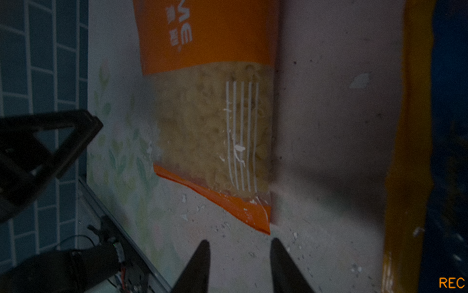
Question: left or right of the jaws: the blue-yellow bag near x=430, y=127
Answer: right

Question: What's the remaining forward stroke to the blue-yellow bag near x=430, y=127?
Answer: ~1.8 cm

